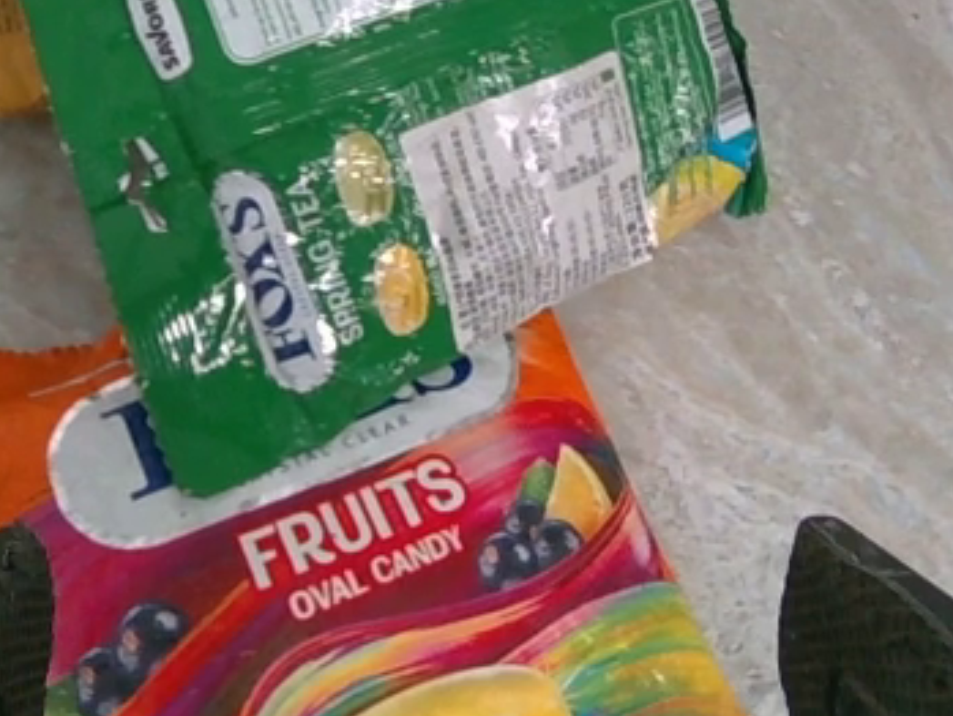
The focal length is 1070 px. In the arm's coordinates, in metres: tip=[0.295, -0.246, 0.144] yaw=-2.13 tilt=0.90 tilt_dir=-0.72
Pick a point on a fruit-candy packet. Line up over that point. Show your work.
Fruit-candy packet: pixel (421, 643)
Where the gripper would land: (301, 623)
Gap right in the picture ≈ 0.023 m
Gap up in the picture ≈ -0.003 m
Picture right, in the arm's axes = (cos(yaw), sin(yaw)) = (cos(-2.13), sin(-2.13)) = (-0.531, -0.848)
Picture up, in the arm's axes = (-sin(yaw), cos(yaw)) = (0.848, -0.531)
Move = gap right * picture right + gap up * picture up = 0.023 * (-0.531, -0.848) + (-0.003) * (0.848, -0.531) = (-0.015, -0.018) m
New position = tip + move = (0.295, -0.246) + (-0.015, -0.018) = (0.280, -0.264) m
Length of the move = sqrt((-0.015)^2 + (-0.018)^2) = 0.023 m
Lined up already (within 0.02 m)? 0.023 >= 0.02, so no
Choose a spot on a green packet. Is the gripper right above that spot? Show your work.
Green packet: pixel (391, 56)
Where the gripper would land: (301, 623)
Gap right in the picture ≈ 0.012 m
Gap up in the picture ≈ 0.103 m
Picture right, in the arm's axes = (cos(yaw), sin(yaw)) = (cos(-2.13), sin(-2.13)) = (-0.531, -0.848)
Picture up, in the arm's axes = (-sin(yaw), cos(yaw)) = (0.848, -0.531)
Move = gap right * picture right + gap up * picture up = 0.012 * (-0.531, -0.848) + 0.103 * (0.848, -0.531) = (0.081, -0.065) m
New position = tip + move = (0.295, -0.246) + (0.081, -0.065) = (0.376, -0.311) m
Length of the move = sqrt(0.081^2 + (-0.065)^2) = 0.104 m
Lined up (within 0.02 m)? 0.104 >= 0.02, so no
